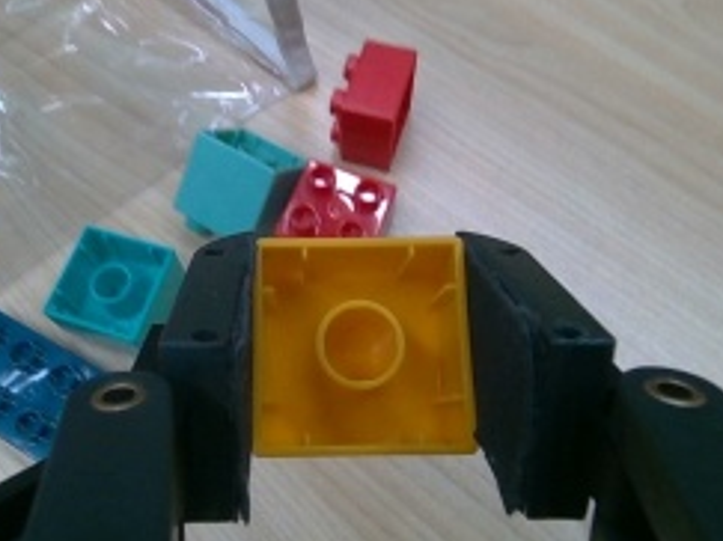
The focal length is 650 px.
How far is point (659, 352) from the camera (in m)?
0.20
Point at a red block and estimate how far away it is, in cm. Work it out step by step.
Pixel: (373, 102)
Opposite edges: (357, 163), (383, 47)
Apparent size = √((383 − 357)² + (163 − 47)²) = 119 px
True size ≈ 4.1 cm
Depth = focal length × true size / apparent size = 650 × 4.1 / 119 = 22.4 cm
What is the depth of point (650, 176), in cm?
22.8
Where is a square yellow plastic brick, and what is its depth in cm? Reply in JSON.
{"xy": [358, 301], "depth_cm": 9.4}
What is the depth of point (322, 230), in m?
0.21
